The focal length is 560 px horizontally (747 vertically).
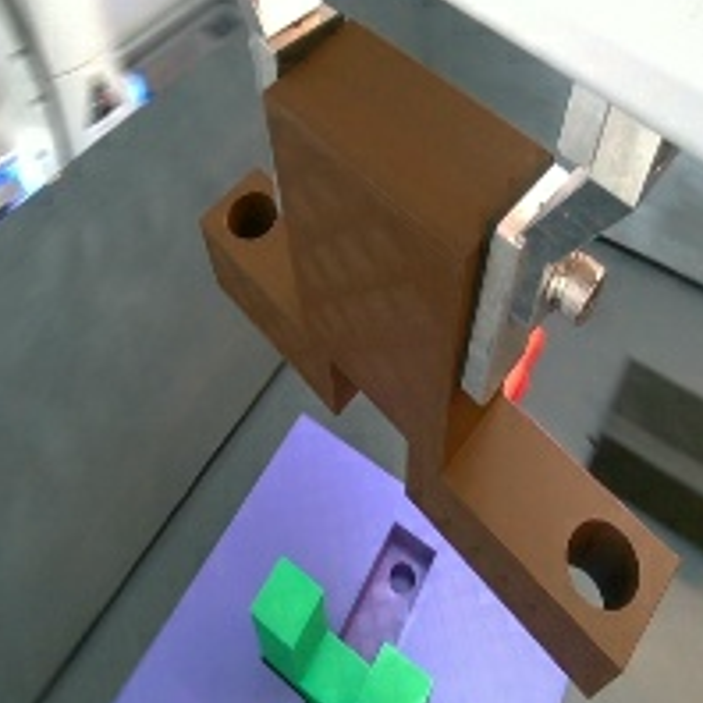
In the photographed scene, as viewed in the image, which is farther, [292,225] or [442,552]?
[442,552]

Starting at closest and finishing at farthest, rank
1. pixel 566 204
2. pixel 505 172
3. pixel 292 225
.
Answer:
pixel 566 204 < pixel 505 172 < pixel 292 225

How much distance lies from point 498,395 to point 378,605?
0.744 ft

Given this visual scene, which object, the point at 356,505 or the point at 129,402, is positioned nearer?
the point at 356,505

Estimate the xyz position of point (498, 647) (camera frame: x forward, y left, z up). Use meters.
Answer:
(0.343, -0.093, -0.141)

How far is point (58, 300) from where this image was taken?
0.412 m

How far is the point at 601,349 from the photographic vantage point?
1.771 feet

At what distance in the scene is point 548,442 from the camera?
0.602 feet

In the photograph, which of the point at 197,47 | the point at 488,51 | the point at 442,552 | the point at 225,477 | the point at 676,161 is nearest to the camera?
the point at 442,552

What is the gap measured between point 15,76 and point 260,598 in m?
0.459

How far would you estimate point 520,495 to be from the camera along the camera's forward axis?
0.579 ft

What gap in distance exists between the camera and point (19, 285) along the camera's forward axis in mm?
396

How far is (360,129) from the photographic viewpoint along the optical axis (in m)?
0.138

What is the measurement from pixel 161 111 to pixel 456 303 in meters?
0.421

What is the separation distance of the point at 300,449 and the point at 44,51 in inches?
14.40

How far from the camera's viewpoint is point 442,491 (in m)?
0.187

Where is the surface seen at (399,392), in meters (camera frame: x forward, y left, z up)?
(0.172, -0.015, -0.010)

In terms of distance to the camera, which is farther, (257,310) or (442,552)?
(442,552)

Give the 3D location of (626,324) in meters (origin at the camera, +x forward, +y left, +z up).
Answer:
(0.555, -0.277, 0.020)

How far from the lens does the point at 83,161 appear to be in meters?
0.432

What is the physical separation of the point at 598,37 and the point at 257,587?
1.137 ft

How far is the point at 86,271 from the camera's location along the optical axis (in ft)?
1.398

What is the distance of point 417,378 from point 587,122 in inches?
2.92
